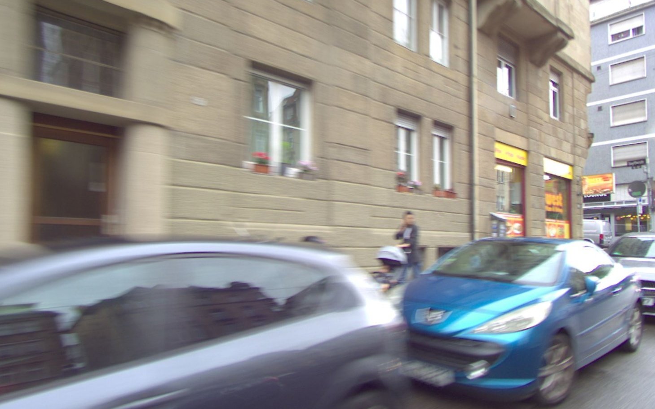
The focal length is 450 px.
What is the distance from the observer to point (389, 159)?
9711mm

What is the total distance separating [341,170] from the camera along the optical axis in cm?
867

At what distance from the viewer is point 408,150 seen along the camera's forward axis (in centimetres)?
1114

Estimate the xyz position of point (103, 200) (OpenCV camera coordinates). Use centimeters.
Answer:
(-308, -6, 600)

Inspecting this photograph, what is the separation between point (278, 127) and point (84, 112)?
3.31m

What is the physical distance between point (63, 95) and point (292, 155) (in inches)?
168

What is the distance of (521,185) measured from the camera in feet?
48.3

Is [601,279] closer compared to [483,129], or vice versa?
[601,279]

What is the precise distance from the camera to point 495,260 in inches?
241

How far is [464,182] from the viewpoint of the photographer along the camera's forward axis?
38.5 ft

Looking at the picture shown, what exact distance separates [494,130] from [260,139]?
299 inches

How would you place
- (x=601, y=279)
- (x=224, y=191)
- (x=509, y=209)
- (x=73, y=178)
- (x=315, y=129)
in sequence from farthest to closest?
(x=509, y=209) → (x=315, y=129) → (x=224, y=191) → (x=73, y=178) → (x=601, y=279)

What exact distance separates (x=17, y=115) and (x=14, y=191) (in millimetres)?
844

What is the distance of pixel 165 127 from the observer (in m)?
6.20

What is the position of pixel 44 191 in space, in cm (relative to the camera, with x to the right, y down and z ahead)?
(-361, -17, 558)

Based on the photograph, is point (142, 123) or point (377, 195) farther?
point (377, 195)

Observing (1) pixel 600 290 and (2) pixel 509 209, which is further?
(2) pixel 509 209

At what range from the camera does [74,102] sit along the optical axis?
5.38 metres

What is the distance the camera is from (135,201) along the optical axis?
233 inches

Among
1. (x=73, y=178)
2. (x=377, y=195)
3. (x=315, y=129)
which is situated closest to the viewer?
(x=73, y=178)

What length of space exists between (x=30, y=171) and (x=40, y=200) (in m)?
0.37

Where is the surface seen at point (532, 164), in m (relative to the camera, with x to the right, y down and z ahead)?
(6.49, -1.22, 14.47)

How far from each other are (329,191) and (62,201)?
4.48 meters
